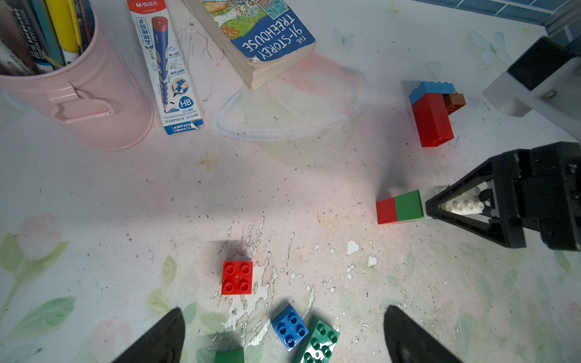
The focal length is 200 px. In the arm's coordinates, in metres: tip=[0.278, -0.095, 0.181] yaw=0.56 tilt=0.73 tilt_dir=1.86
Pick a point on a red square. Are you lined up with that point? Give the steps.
Red square: at (237, 278)
Going straight down, the gripper lands at: (252, 269)
Offset right in the image: about -0.019 m
Offset up in the image: about -0.004 m
Image right, in the arm's axes = (cos(yaw), sin(yaw)) = (cos(0.56), sin(0.56)) = (0.847, 0.531)
Image up, in the arm's axes = (-sin(yaw), cos(yaw)) = (-0.531, 0.847)
Move = offset right * image right + offset up * image up = -0.019 * (0.847, 0.531) + (-0.004) * (-0.531, 0.847) = (-0.014, -0.013) m
Goal = tip + move = (0.278, -0.095) + (-0.014, -0.013) = (0.264, -0.108) m
Distance to move = sqrt((-0.014)^2 + (-0.013)^2) = 0.019 m
Lined up (within 0.02 m)? 0.019 < 0.02, so yes
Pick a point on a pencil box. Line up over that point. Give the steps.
Pencil box: at (167, 69)
Going straight down, the gripper lands at: (252, 269)
Offset right in the image: about -0.121 m
Offset up in the image: about 0.244 m
Image right, in the arm's axes = (cos(yaw), sin(yaw)) = (cos(0.56), sin(0.56)) = (0.847, 0.531)
Image up, in the arm's axes = (-sin(yaw), cos(yaw)) = (-0.531, 0.847)
Move = offset right * image right + offset up * image up = -0.121 * (0.847, 0.531) + 0.244 * (-0.531, 0.847) = (-0.232, 0.142) m
Goal = tip + move = (0.278, -0.095) + (-0.232, 0.142) = (0.046, 0.047) m
Distance to move = sqrt((-0.232)^2 + 0.142^2) = 0.272 m
Lined up before the move (within 0.02 m)? 0.272 >= 0.02, so no
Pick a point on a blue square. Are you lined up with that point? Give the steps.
Blue square: at (290, 328)
Going straight down, the gripper lands at: (252, 269)
Offset right in the image: about 0.044 m
Offset up in the image: about -0.061 m
Image right, in the arm's axes = (cos(yaw), sin(yaw)) = (cos(0.56), sin(0.56)) = (0.847, 0.531)
Image up, in the arm's axes = (-sin(yaw), cos(yaw)) = (-0.531, 0.847)
Move = offset right * image right + offset up * image up = 0.044 * (0.847, 0.531) + (-0.061) * (-0.531, 0.847) = (0.070, -0.028) m
Goal = tip + move = (0.278, -0.095) + (0.070, -0.028) = (0.348, -0.123) m
Distance to move = sqrt(0.070^2 + (-0.028)^2) = 0.075 m
Lined up (within 0.02 m)? 0.075 >= 0.02, so no
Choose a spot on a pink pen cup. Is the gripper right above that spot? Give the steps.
Pink pen cup: at (78, 94)
Going straight down, the gripper lands at: (252, 269)
Offset right in the image: about -0.153 m
Offset up in the image: about 0.142 m
Image right, in the arm's axes = (cos(yaw), sin(yaw)) = (cos(0.56), sin(0.56)) = (0.847, 0.531)
Image up, in the arm's axes = (-sin(yaw), cos(yaw)) = (-0.531, 0.847)
Move = offset right * image right + offset up * image up = -0.153 * (0.847, 0.531) + 0.142 * (-0.531, 0.847) = (-0.205, 0.039) m
Goal = tip + move = (0.278, -0.095) + (-0.205, 0.039) = (0.073, -0.056) m
Distance to move = sqrt((-0.205)^2 + 0.039^2) = 0.209 m
Lined up (within 0.02 m)? 0.209 >= 0.02, so no
